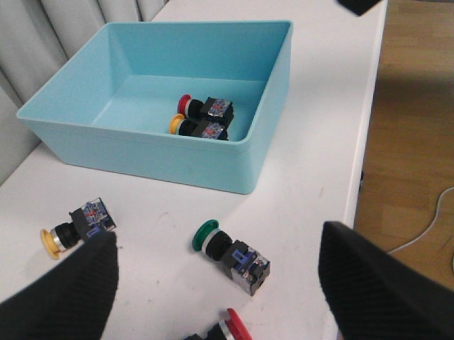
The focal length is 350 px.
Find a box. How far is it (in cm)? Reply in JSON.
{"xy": [103, 112], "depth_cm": 57.3}
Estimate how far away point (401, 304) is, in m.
0.070
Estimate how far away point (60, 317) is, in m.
0.074
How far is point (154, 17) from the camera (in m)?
0.794
